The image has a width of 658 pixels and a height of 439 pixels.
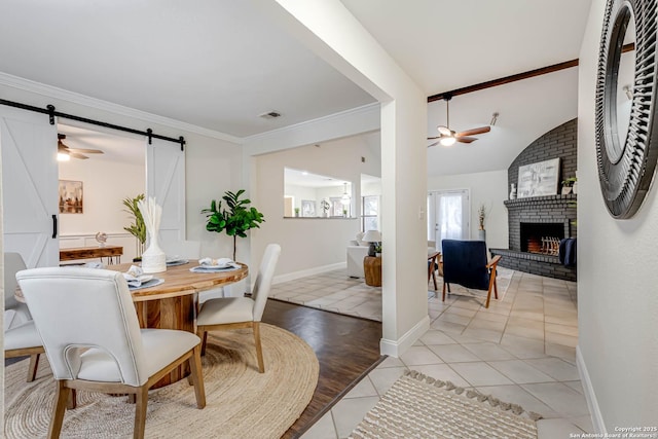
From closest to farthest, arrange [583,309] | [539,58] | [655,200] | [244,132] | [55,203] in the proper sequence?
[655,200] → [583,309] → [539,58] → [55,203] → [244,132]

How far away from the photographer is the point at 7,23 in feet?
6.76

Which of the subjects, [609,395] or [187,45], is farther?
[187,45]

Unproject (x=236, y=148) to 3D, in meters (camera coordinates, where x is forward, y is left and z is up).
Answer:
(4.85, 1.49, 1.15)

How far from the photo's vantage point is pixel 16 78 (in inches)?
111

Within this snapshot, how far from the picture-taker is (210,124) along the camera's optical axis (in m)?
4.21

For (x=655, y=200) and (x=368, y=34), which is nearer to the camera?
(x=655, y=200)

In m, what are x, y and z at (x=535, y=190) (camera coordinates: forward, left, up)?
(6.11, -4.20, 0.59)

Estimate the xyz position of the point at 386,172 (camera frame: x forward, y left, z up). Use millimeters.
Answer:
(2521, -480, 398)

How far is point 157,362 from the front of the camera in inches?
60.2

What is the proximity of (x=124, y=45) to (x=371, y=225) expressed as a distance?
8.42 metres

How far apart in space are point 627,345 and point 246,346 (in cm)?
253

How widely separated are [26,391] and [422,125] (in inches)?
148

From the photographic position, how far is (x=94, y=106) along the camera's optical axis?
334 cm

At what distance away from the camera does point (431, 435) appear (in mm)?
1599

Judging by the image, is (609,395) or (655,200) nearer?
(655,200)

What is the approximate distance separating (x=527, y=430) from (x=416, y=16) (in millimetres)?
2536

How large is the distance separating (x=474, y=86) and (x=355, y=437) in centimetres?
316

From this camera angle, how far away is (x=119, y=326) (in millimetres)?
1337

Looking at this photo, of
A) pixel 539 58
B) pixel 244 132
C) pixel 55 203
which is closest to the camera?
pixel 539 58

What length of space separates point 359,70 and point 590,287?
200cm

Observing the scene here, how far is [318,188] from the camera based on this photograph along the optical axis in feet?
34.3

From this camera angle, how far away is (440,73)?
268 cm
